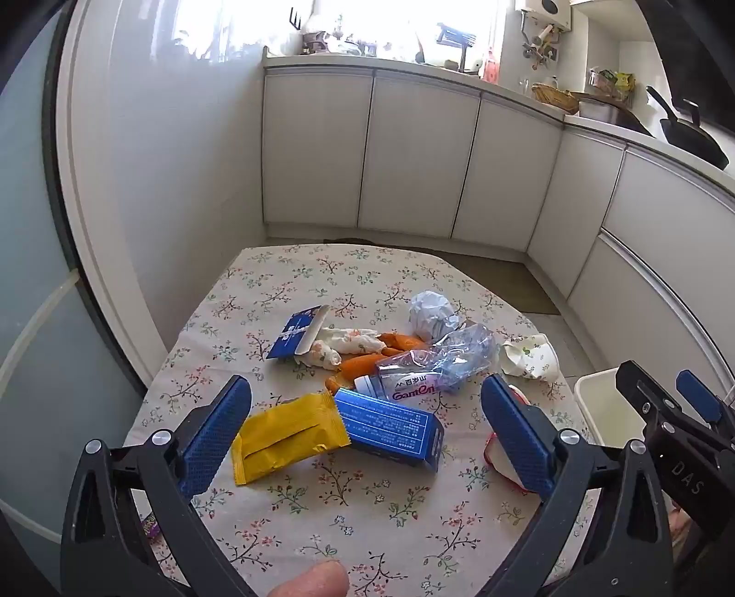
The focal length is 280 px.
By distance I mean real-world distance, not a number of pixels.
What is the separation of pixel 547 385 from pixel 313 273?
0.45 m

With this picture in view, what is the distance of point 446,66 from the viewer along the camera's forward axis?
97.9cm

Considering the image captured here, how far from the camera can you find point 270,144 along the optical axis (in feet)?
3.00

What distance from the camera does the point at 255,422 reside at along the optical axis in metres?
0.27

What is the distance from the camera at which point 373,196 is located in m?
1.06

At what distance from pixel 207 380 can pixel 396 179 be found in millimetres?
953

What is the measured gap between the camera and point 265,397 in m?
0.31

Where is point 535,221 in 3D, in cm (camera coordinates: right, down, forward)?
(77.0, -36.2, 109.7)

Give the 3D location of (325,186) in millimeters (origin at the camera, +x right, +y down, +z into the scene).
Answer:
(-162, -441, 1031)

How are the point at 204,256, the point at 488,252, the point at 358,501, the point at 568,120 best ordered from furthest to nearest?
1. the point at 488,252
2. the point at 568,120
3. the point at 204,256
4. the point at 358,501

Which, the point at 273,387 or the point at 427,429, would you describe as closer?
the point at 427,429

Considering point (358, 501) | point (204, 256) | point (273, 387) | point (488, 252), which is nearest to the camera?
point (358, 501)

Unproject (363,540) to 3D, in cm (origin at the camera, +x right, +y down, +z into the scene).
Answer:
(-0.4, 22.5, 19.4)

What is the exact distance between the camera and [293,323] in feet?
1.27

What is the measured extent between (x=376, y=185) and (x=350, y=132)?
0.23 m

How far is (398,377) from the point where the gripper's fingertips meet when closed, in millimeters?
188

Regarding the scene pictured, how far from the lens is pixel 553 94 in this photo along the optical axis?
0.77 meters

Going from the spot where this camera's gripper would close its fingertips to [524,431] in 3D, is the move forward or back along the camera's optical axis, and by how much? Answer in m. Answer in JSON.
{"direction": "back", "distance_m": 0.059}

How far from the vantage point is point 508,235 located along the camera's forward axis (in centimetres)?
115.4

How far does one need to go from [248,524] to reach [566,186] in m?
1.32

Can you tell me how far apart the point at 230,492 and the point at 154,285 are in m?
0.45

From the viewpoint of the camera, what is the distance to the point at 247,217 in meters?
0.94

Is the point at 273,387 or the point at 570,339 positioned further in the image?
the point at 570,339

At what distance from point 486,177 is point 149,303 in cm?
117.7

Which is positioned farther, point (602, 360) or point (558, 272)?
point (558, 272)

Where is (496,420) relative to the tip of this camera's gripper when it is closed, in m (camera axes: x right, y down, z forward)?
(0.048, 0.010, -0.040)

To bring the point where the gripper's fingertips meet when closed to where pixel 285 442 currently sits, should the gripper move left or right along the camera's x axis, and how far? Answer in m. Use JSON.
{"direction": "left", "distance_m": 0.079}
